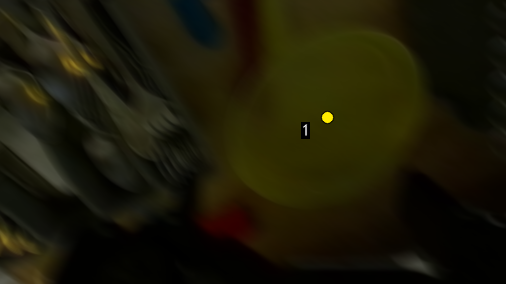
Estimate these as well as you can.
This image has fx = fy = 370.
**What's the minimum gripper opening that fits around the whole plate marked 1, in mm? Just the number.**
185

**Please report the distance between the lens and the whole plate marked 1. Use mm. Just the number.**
356

